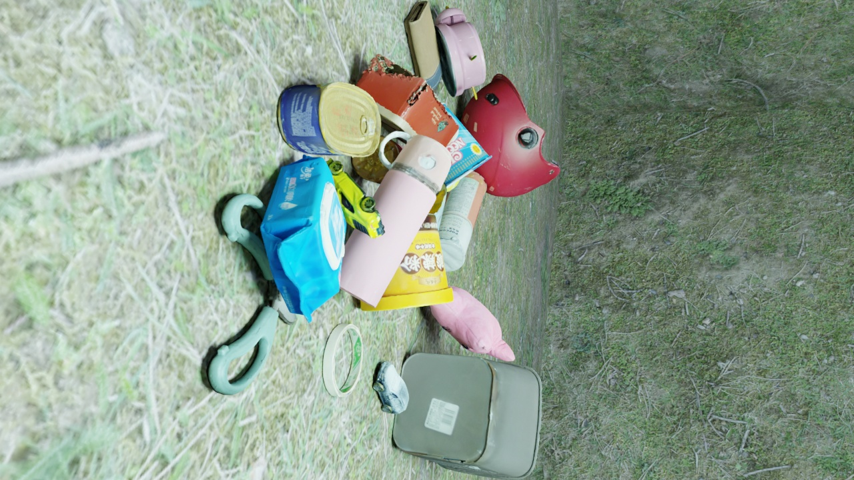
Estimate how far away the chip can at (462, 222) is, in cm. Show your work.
Opposite edges: (476, 172), (446, 271)
Actual size parallel to the image plane ≈ 18.5 cm
Size in the image = √((476 − 446)² + (271 − 172)²) = 103 px
Focal length ≈ 610 px
Depth = focal length × actual size ÷ size in the image = 610 × 18.5 ÷ 103 = 109.6 cm
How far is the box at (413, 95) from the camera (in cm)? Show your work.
Opposite edges: (360, 76), (456, 132)
Actual size parallel to the image plane ≈ 14.2 cm
Size in the image = √((456 − 360)² + (132 − 76)²) = 111 px
Depth = focal length × actual size ÷ size in the image = 610 × 14.2 ÷ 111 = 78.0 cm
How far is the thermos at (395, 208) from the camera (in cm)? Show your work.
Opposite edges: (425, 136), (357, 299)
Actual size parallel to the image plane ≈ 20.2 cm
Size in the image = √((425 − 357)² + (299 − 136)²) = 177 px
Depth = focal length × actual size ÷ size in the image = 610 × 20.2 ÷ 177 = 69.6 cm
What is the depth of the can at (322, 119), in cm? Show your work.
Opposite edges: (276, 118), (380, 118)
Actual size parallel to the image plane ≈ 10.9 cm
Size in the image = 380 − 276 = 104 px
Depth = focal length × actual size ÷ size in the image = 610 × 10.9 ÷ 104 = 63.9 cm
